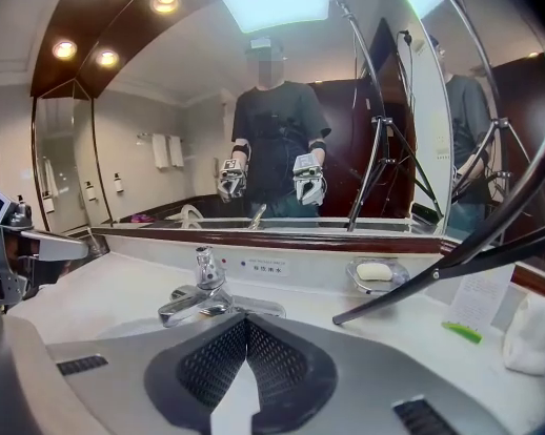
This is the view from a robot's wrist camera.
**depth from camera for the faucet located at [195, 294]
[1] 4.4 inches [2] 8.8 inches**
2

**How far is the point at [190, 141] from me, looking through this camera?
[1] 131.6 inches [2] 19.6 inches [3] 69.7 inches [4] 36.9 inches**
3

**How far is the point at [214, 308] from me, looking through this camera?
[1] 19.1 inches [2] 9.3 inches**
2

